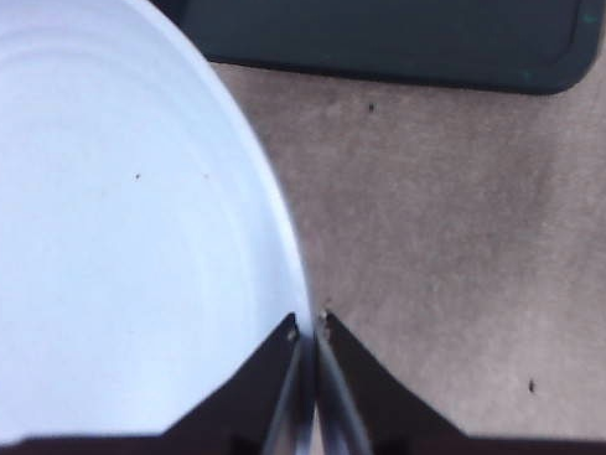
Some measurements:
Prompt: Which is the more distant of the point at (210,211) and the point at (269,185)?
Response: the point at (210,211)

